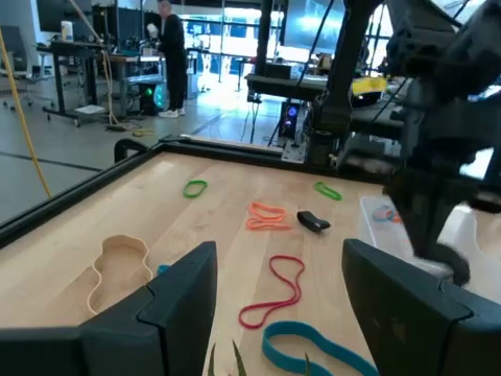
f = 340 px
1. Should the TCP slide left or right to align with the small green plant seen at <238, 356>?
left
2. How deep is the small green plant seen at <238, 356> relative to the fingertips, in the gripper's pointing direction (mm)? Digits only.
127
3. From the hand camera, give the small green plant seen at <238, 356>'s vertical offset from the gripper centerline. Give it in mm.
down: 176
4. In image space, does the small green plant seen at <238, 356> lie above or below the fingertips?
below
